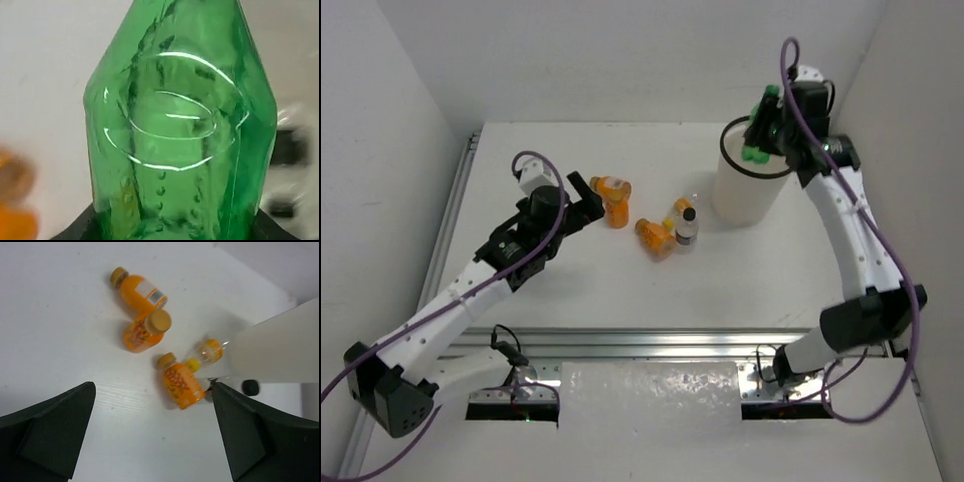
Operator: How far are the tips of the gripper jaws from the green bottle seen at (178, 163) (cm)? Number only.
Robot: 5.4
